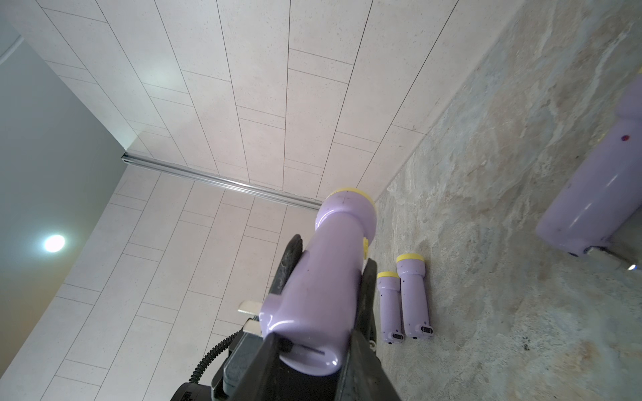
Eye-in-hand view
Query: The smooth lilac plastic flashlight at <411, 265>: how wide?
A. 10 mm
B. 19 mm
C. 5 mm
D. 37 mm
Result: D. 37 mm
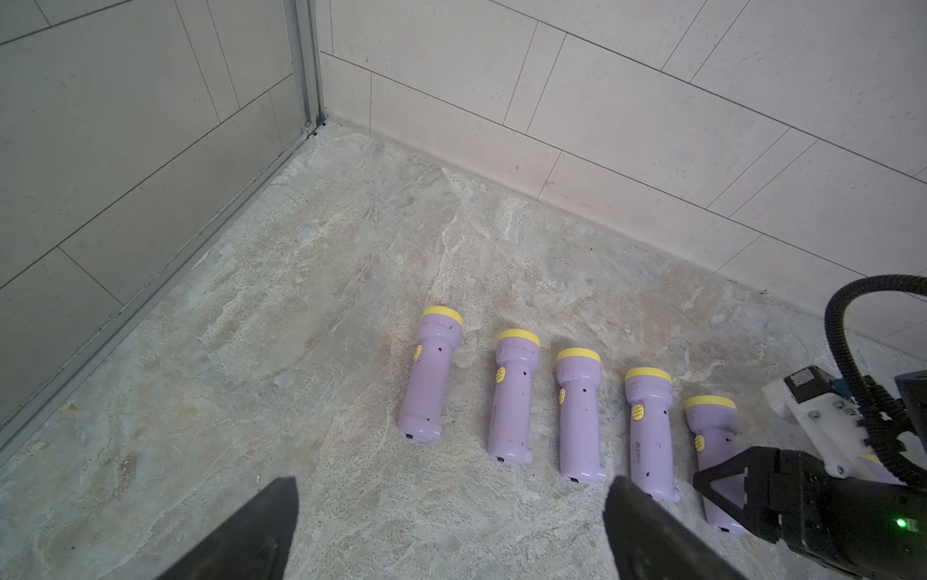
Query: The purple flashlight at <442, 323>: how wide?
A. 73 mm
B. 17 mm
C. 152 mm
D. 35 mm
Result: D. 35 mm
